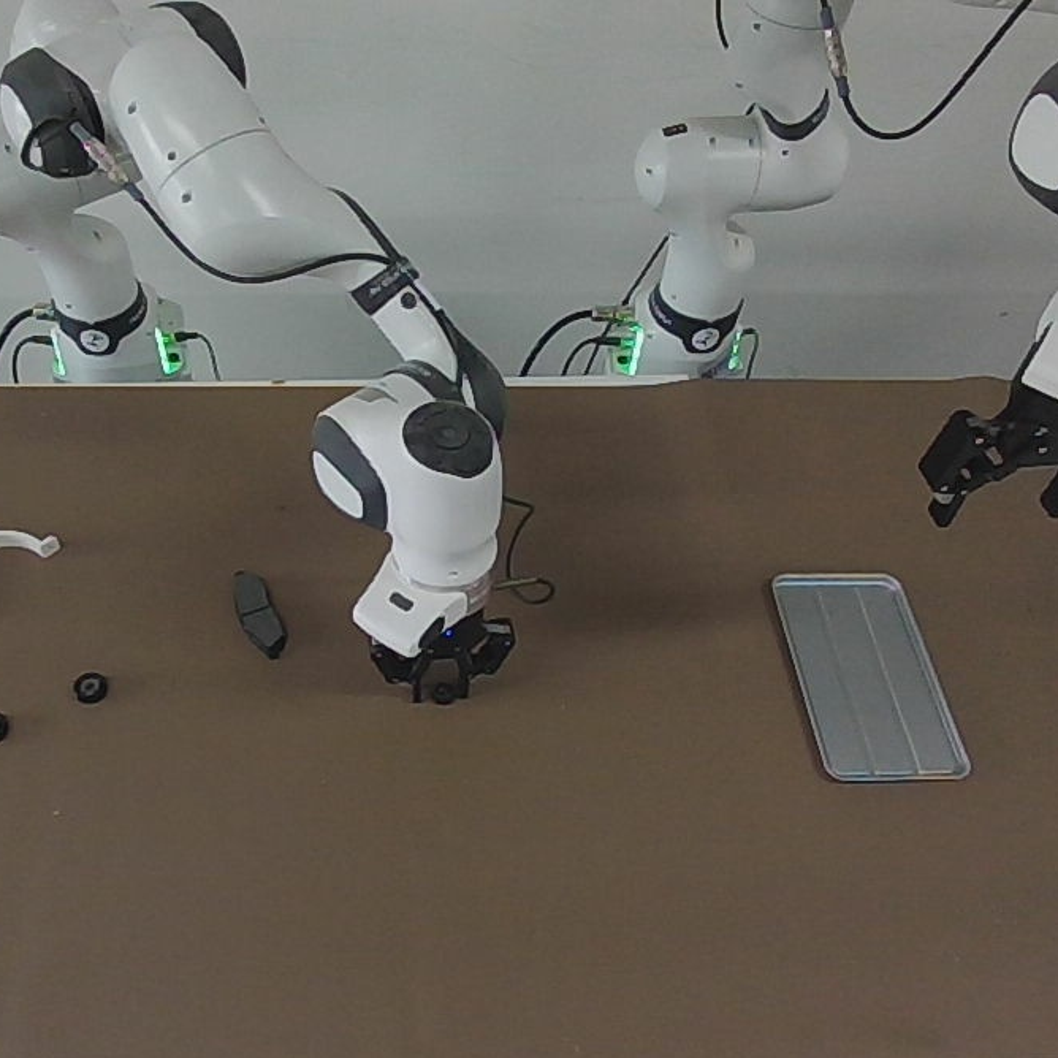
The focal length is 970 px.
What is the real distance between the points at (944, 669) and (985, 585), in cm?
13.8
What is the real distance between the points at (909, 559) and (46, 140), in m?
0.97
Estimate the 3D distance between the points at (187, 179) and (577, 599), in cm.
57.4
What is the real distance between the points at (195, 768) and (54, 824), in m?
0.14
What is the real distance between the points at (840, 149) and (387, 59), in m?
0.75
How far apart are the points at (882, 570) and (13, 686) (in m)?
0.94
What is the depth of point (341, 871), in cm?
87.6
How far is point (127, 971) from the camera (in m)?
0.82
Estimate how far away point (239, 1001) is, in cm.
81.1
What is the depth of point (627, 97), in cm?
160.5
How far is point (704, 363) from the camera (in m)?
1.35
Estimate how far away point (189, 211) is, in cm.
75.7
